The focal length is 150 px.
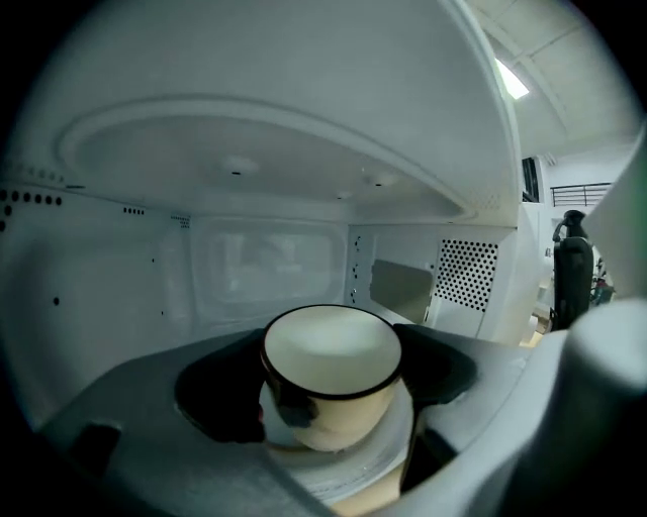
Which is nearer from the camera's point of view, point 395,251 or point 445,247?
point 445,247

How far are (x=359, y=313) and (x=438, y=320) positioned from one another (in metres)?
0.112

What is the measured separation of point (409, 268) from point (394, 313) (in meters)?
0.069

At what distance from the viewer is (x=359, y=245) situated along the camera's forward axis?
0.280 meters

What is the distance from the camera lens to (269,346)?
0.078 m

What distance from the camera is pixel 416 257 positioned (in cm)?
17.4

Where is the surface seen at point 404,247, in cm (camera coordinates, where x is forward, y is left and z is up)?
(19.0, -10.4, 1.2)

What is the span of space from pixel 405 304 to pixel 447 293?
5.9 cm

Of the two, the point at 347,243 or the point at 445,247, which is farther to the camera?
the point at 347,243

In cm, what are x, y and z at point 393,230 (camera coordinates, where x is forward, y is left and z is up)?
(20.7, -9.6, 3.7)

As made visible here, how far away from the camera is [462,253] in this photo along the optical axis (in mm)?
122

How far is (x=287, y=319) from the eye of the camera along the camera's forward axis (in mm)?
94

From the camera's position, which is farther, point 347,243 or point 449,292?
point 347,243

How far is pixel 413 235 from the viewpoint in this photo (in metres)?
0.177

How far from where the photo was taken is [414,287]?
0.173 meters

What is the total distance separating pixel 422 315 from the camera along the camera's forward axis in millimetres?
160

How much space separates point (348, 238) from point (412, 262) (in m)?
0.154
